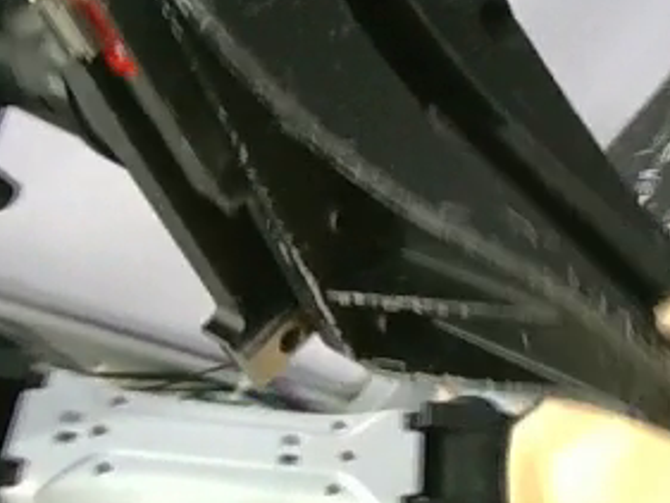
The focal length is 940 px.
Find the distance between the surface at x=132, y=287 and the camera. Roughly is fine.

around 83 cm

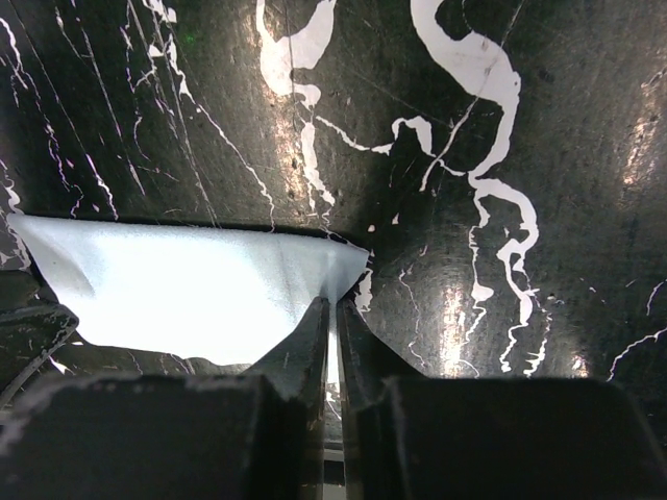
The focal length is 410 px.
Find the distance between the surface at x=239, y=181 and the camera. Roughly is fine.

around 13 cm

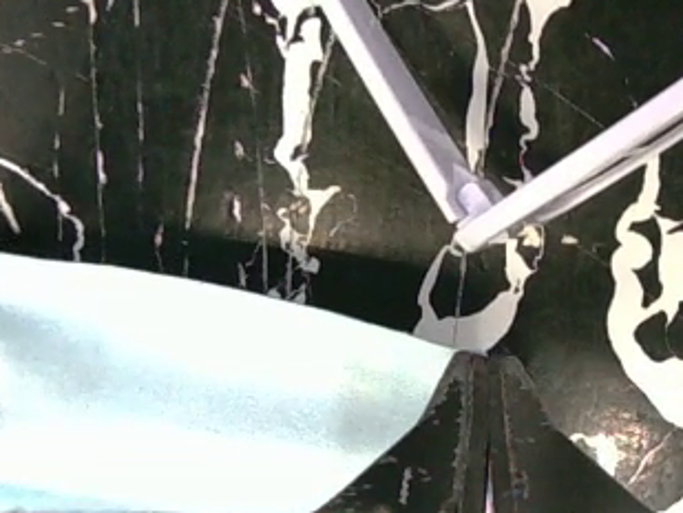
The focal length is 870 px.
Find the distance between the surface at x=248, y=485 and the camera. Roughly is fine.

around 19 cm

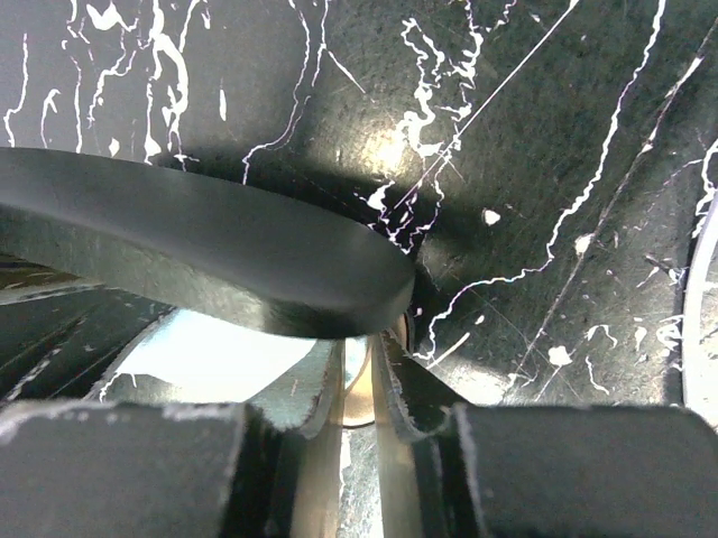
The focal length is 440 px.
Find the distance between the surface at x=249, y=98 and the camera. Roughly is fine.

around 15 cm

